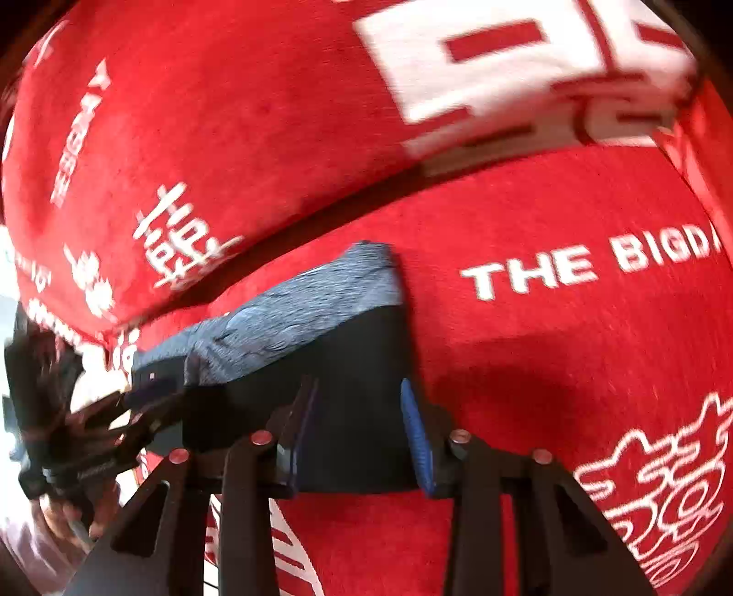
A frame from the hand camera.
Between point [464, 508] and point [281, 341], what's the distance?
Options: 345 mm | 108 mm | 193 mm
193 mm
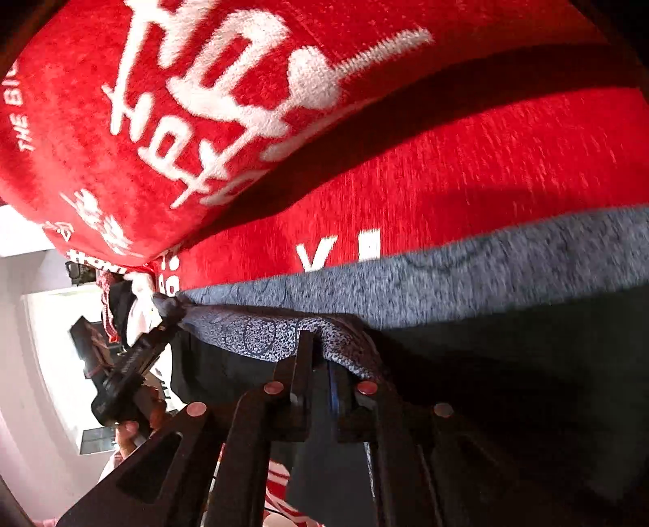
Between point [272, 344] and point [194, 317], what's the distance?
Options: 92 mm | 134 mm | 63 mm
92 mm
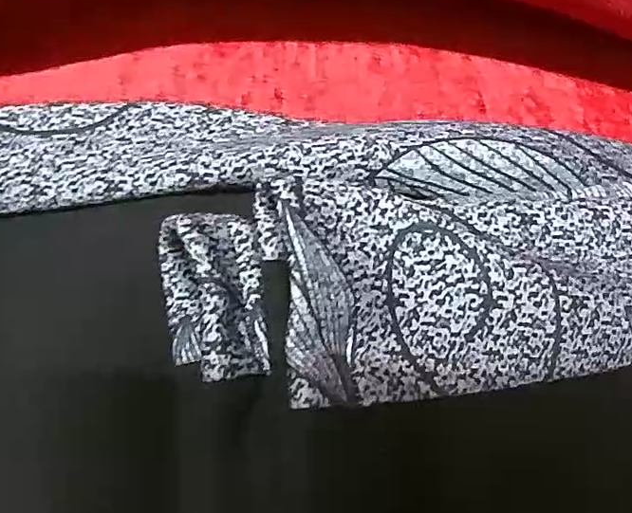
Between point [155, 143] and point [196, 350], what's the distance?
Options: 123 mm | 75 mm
75 mm
